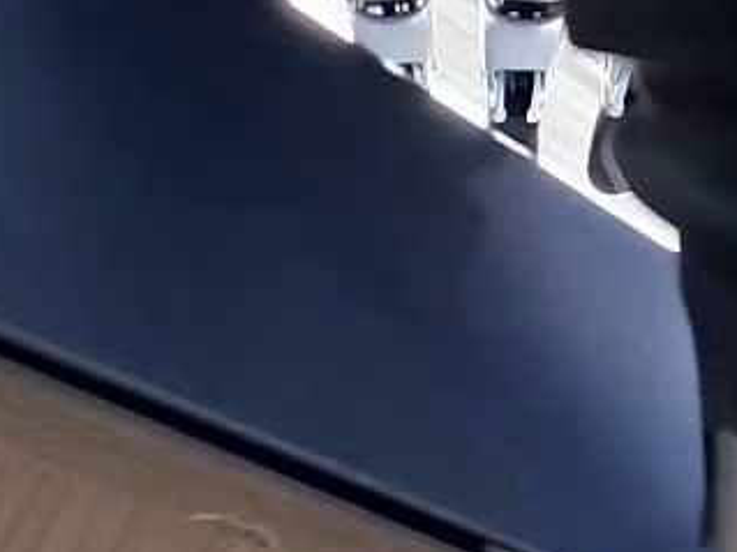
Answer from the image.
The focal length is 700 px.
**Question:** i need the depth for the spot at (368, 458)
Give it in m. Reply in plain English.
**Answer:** The spot at (368, 458) sits about 0.080 m away.

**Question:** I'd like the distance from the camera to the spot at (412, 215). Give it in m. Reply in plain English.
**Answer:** About 0.090 m.

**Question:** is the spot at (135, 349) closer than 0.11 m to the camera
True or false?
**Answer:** true

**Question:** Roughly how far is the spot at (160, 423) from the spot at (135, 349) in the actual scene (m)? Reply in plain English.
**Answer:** Roughly 0.009 m.

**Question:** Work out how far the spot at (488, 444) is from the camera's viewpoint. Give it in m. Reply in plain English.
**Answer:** It's 0.085 m away.

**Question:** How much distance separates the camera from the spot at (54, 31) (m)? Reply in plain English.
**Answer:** Somewhere near 0.075 m.

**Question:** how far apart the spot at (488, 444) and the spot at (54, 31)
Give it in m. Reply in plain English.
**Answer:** About 0.064 m apart.

